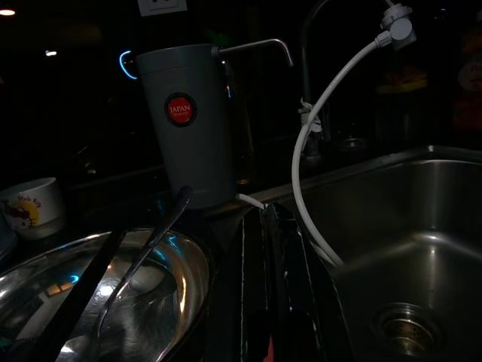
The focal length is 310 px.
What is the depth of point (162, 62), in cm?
41.4
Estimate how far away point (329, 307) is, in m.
0.065
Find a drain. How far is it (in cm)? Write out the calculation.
Pixel: (405, 327)
Opposite edges: (374, 329), (440, 329)
Span in pixels = 440 - 374 = 66 px
True span: about 10.1 cm
Depth = focal length * true span / span in pixels = 310 * 10.1 / 66 = 47.4 cm
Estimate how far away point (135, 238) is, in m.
0.249
